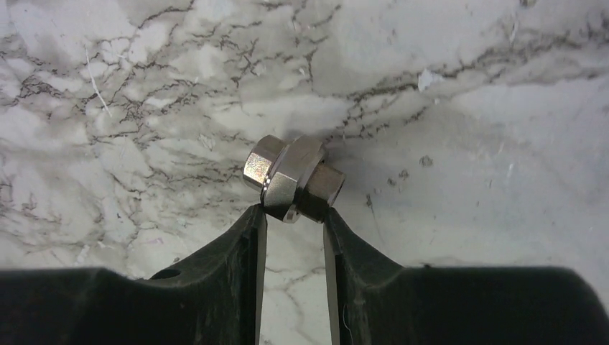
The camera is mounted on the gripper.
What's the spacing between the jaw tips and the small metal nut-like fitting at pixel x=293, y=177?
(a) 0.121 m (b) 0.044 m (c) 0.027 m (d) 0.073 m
c
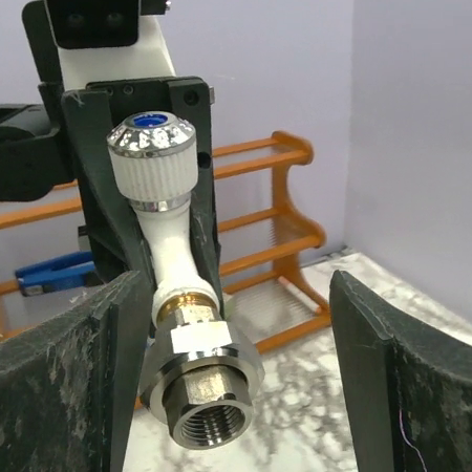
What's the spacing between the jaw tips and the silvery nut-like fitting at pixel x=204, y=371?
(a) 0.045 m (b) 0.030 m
b
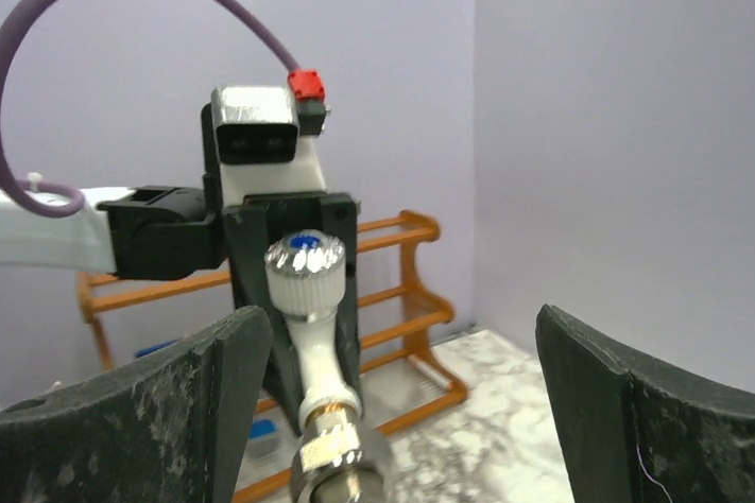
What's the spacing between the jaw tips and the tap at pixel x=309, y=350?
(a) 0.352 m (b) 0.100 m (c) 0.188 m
b
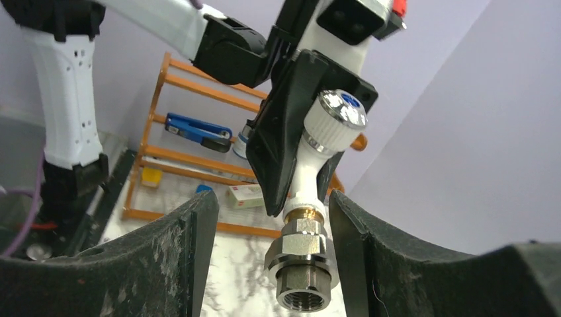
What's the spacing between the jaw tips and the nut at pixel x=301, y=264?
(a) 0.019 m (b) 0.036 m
b
